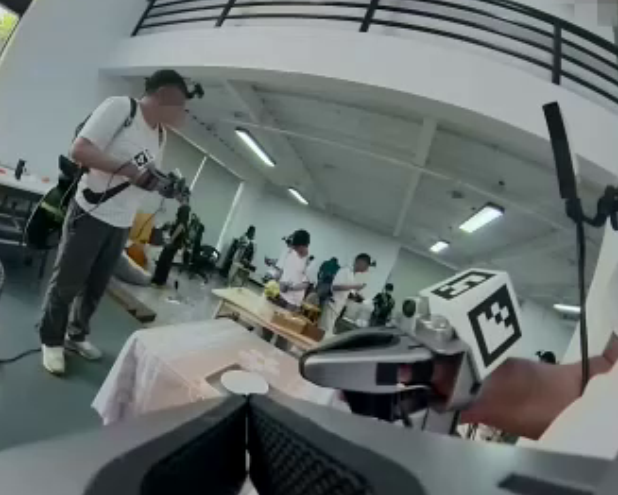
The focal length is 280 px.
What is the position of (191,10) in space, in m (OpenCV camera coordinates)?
(-1.242, -2.849, 2.635)

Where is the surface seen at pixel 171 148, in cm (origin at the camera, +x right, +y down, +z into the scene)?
(-232.9, -176.1, 442.2)

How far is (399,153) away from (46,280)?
3.994 meters

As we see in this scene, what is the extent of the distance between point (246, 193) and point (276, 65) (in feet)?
10.532

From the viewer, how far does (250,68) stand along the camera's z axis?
2157 mm

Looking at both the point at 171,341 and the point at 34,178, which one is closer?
the point at 171,341

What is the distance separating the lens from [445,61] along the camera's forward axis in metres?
1.756

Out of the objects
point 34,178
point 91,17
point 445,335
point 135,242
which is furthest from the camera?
point 135,242

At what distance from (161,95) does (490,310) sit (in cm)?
151.1

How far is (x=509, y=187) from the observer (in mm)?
2873

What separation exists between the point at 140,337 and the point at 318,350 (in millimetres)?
788

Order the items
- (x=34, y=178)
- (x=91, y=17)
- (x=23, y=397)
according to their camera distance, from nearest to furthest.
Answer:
(x=23, y=397) < (x=34, y=178) < (x=91, y=17)

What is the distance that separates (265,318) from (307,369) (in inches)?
88.44

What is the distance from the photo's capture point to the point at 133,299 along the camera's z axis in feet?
9.085

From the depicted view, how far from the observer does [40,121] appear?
7.680 ft

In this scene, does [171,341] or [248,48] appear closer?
[171,341]

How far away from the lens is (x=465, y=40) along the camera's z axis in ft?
6.402

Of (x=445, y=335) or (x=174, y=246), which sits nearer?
(x=445, y=335)

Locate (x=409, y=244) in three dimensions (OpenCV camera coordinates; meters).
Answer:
(1.770, -0.054, 5.072)

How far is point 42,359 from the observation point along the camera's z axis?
3.636 ft

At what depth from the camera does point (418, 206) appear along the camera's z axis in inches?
174.30

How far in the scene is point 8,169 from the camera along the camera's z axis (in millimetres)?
1770

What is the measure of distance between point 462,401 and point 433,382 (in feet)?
0.091
